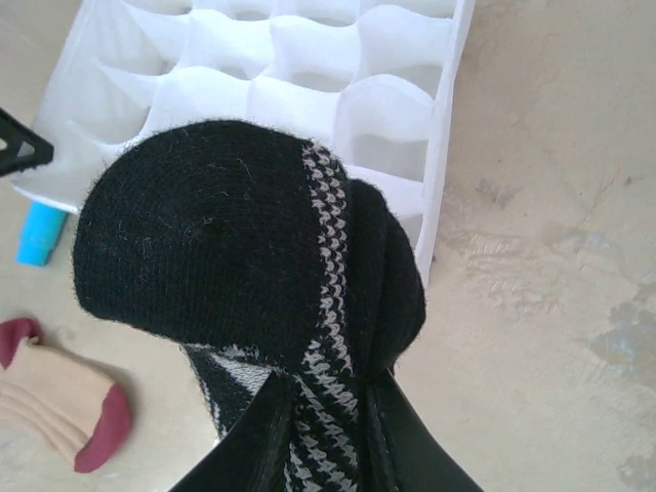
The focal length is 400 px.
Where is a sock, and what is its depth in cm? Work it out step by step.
Pixel: (65, 402)
Endpoints: (26, 429), (77, 362)
Span in pixels = sqrt((77 - 26)^2 + (429 - 362)^2) = 84 px
Actual span: about 7.6 cm
Distance = focal length * actual span / span in pixels = 400 * 7.6 / 84 = 36.2 cm
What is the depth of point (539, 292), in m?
0.31
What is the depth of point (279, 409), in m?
0.07
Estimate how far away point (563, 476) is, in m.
0.28
